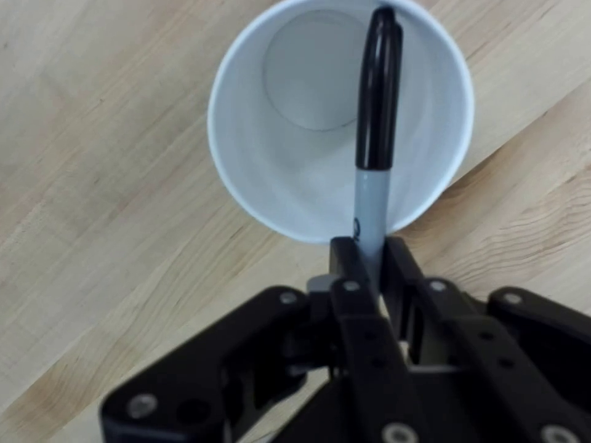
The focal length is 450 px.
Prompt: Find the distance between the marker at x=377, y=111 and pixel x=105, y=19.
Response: 7.1 in

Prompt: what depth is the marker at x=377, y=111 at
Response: 5.8 in

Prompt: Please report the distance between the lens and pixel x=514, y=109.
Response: 9.9 in

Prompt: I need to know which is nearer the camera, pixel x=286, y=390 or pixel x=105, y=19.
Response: pixel x=286, y=390

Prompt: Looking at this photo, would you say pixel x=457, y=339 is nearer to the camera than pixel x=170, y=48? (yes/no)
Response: yes

